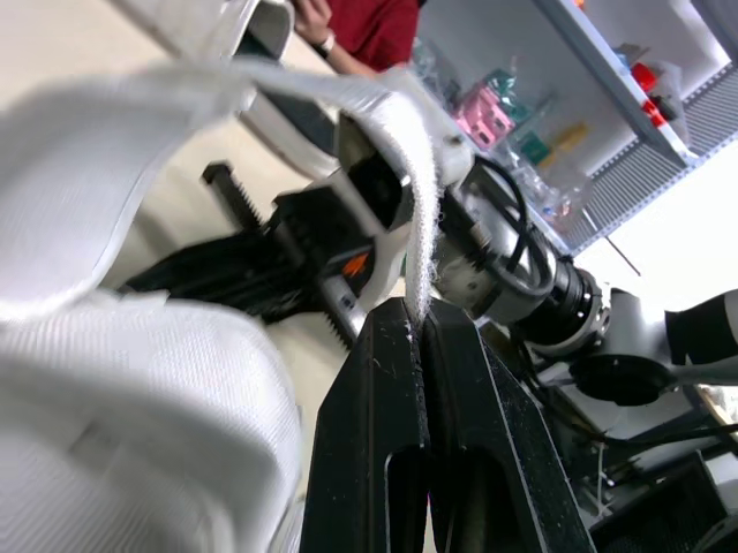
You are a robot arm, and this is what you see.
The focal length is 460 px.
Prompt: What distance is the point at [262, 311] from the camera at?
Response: Looks like 187 mm.

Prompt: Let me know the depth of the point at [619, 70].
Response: Estimated at 1255 mm.

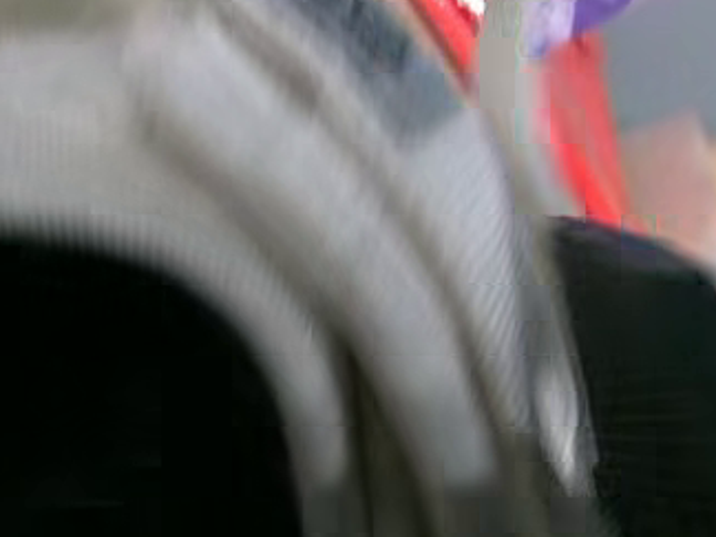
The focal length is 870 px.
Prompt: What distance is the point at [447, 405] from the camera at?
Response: Looks like 67 mm.

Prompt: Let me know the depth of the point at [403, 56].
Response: Estimated at 76 mm.

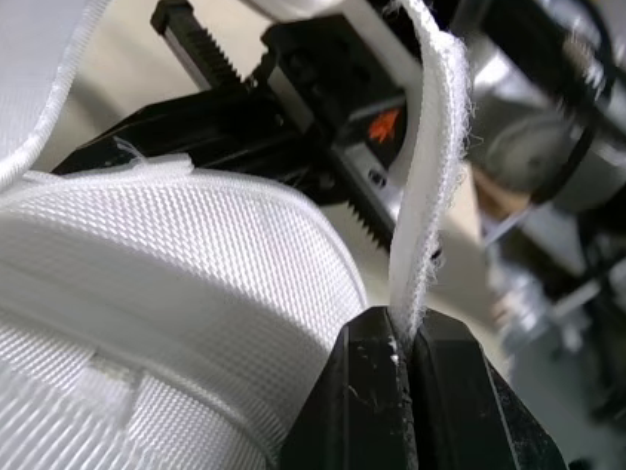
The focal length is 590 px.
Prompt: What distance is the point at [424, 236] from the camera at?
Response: Looks like 87 mm.

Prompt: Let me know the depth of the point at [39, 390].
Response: Estimated at 70 mm.

